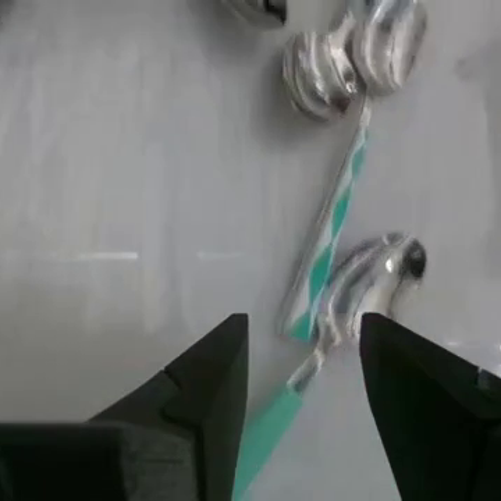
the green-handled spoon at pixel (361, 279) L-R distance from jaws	right by 3.0 centimeters
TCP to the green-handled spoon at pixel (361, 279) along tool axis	7.2 centimeters
